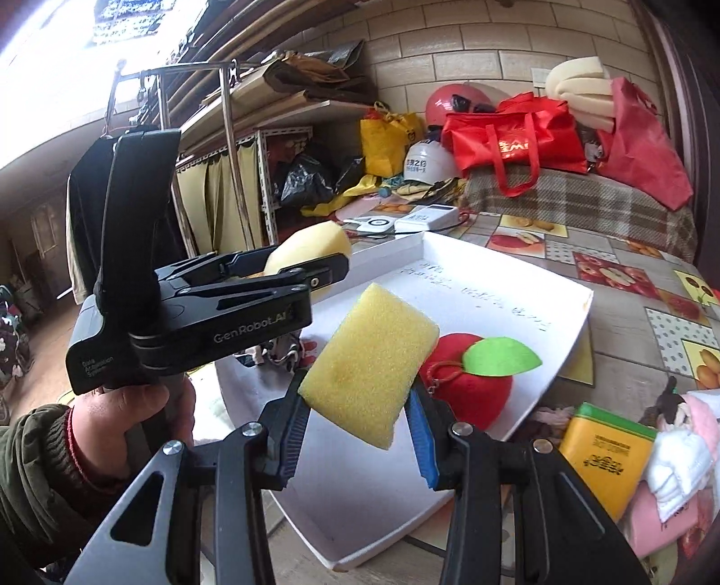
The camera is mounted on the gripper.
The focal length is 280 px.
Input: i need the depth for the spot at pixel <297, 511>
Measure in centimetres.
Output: Roughly 11.1 cm.
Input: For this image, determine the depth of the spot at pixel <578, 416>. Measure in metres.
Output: Roughly 0.094 m.
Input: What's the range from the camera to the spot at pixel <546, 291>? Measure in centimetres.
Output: Roughly 24.3 cm.
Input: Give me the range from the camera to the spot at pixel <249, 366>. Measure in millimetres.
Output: Roughly 206 mm.
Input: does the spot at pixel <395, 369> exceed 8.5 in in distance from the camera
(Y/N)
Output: N.
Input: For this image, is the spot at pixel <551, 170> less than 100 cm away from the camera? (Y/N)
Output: Y.
